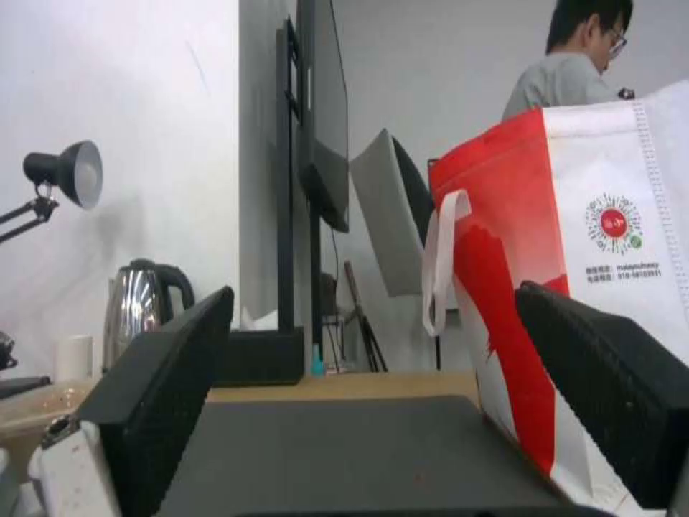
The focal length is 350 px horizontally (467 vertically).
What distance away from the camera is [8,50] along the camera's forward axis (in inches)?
40.74

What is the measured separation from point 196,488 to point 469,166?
1.316 feet

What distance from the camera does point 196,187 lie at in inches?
38.63

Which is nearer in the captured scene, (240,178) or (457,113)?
(240,178)

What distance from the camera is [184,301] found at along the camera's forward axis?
900 millimetres

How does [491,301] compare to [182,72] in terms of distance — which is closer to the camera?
[491,301]

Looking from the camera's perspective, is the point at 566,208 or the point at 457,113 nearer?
the point at 566,208

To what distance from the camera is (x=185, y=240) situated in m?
0.984

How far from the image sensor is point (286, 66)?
108.7 centimetres

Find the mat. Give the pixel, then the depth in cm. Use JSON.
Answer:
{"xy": [344, 444], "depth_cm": 48.2}

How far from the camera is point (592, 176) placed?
351 millimetres

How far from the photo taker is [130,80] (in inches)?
39.42

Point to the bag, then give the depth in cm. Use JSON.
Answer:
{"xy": [596, 238], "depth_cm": 34.3}

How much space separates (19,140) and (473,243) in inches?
51.56

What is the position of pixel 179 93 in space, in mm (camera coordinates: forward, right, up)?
(987, -483, 359)

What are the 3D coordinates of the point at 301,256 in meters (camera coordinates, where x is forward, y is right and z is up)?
(1.495, -0.200, 0.013)

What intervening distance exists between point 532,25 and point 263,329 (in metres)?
3.283

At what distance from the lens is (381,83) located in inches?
125.23

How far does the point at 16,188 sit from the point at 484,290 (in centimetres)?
131.6
